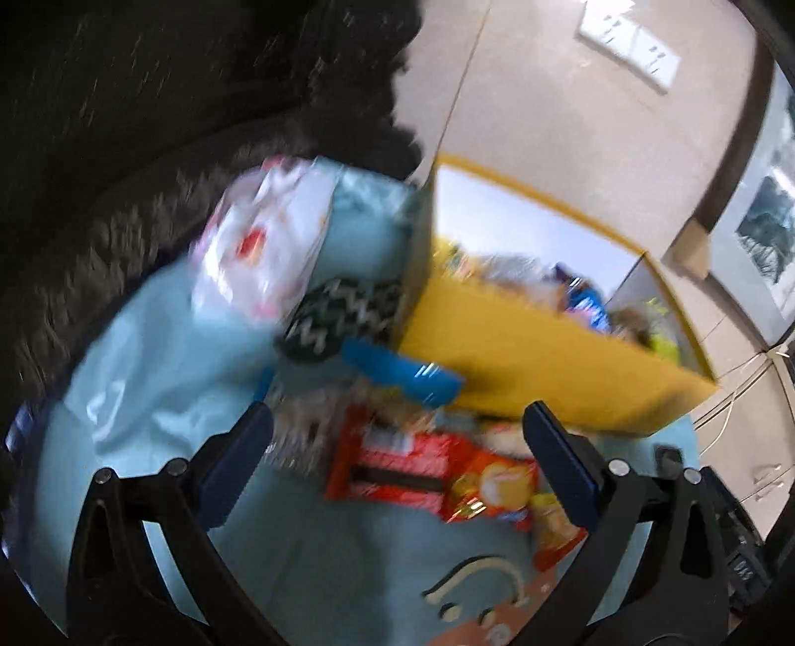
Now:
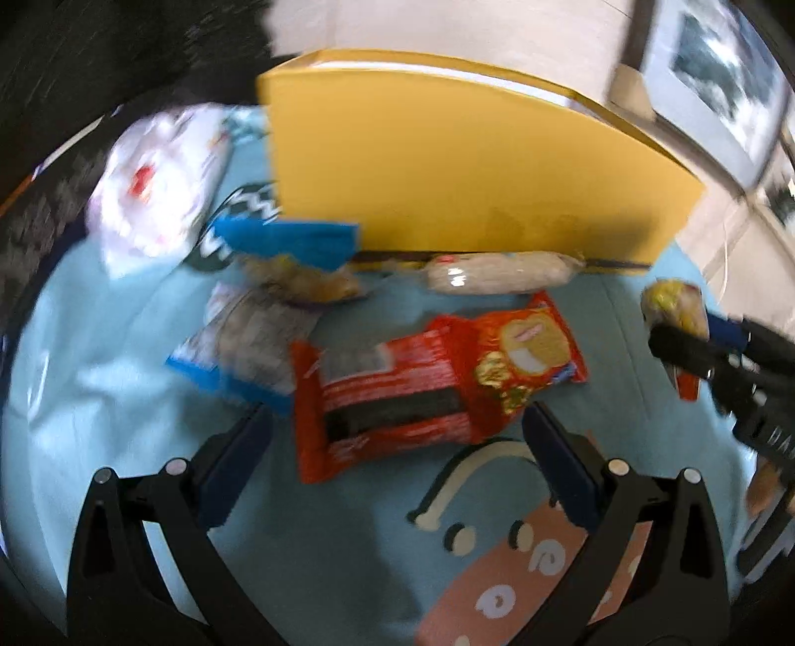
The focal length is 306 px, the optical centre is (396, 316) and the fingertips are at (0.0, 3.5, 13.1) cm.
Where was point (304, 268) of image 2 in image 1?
[408, 401]
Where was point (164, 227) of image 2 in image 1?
[264, 299]
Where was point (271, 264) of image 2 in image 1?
[379, 389]
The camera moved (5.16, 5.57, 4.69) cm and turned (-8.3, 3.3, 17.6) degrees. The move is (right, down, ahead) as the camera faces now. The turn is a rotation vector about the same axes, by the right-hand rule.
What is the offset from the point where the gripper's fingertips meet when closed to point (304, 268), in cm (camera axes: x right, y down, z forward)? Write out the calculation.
In image 1: (408, 401)
Lens distortion: small
Corrected for the turn = (408, 401) rotated by (8.3, -3.3, -17.6) degrees = (408, 351)
Disparity in x = 408 - 304 = 104 px
Pixels from centre = 408 - 396 = 12 px
Depth = (focal length * move right - pixels from centre * move ahead) / disparity = (306 * 5.16 - 12 * 4.69) / 104 = (1578.96 - 56.28) / 104 = 1522.68 / 104 = 14.6 cm
Right of the camera: about -4.6 cm
Down from the camera: about -2.4 cm
Offset = (right, down, depth) - fingertips = (-4.6, -2.4, 14.6) - (0.0, 3.5, 13.1) = (-4.6, -5.9, 1.5) cm
Between the fingers? no
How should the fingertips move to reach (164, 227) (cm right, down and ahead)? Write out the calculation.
In image 1: (264, 299)
Lens distortion: too large to triangulate
Depth: about 16.9 cm
Right of the camera: about -17.0 cm
Down from the camera: about -6.5 cm
Offset = (right, down, depth) - fingertips = (-17.0, -6.5, 16.9) - (0.0, 3.5, 13.1) = (-17.0, -10.0, 3.8) cm
Between the fingers? no
